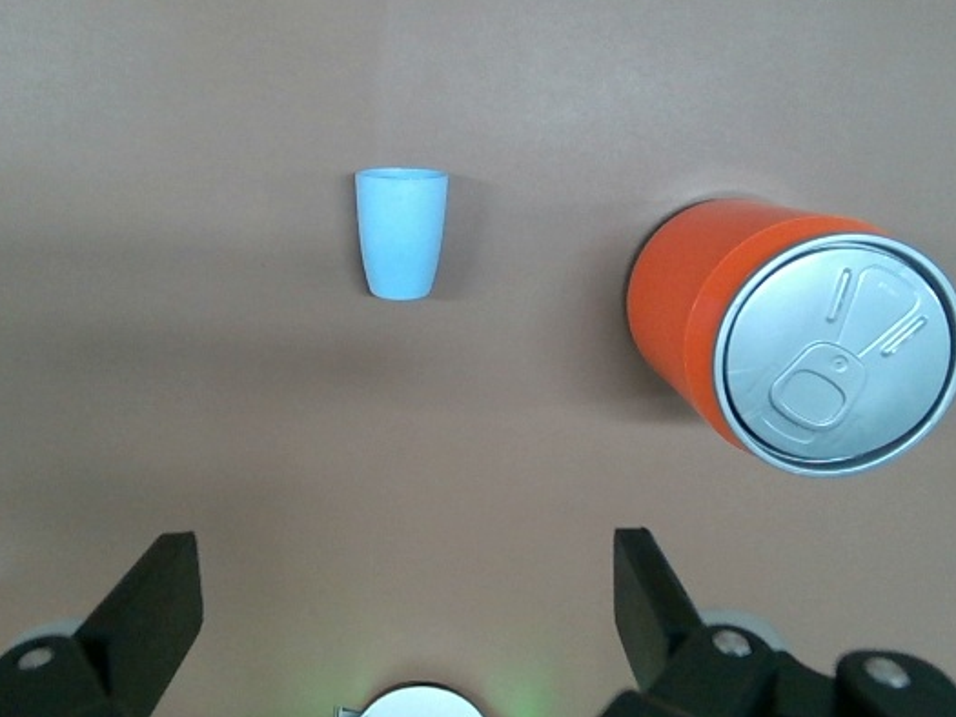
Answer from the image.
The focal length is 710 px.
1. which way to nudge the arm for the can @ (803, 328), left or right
I'd say right.
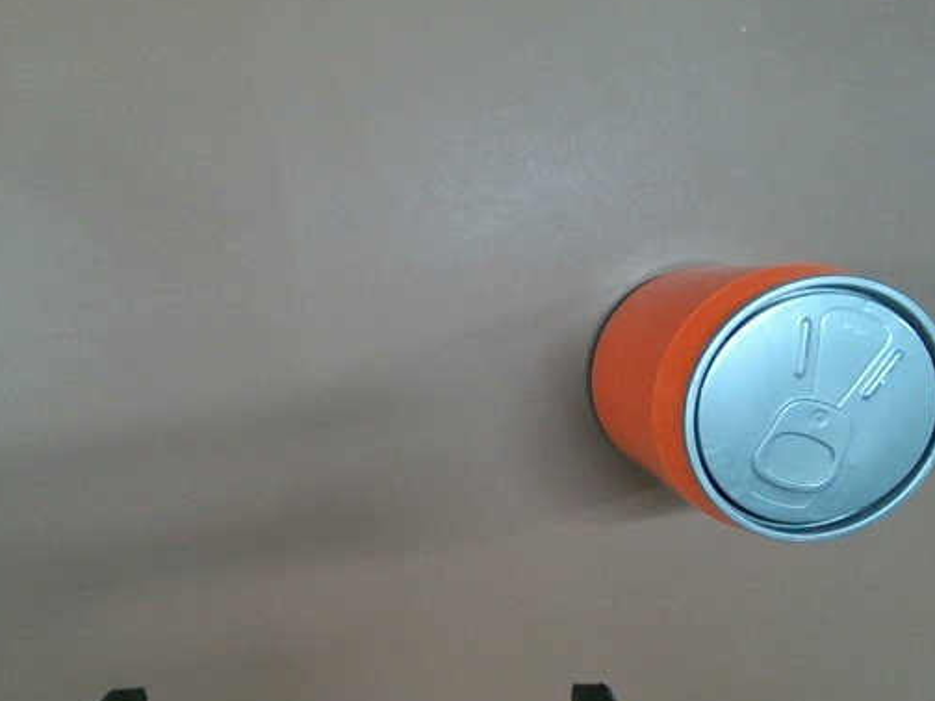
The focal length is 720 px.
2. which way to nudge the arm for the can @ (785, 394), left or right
I'd say right.
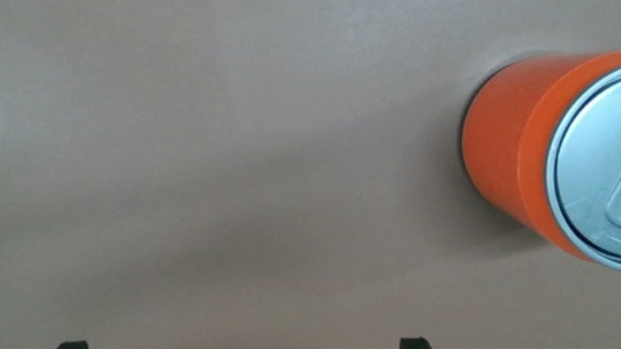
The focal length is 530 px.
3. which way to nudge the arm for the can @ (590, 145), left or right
I'd say right.
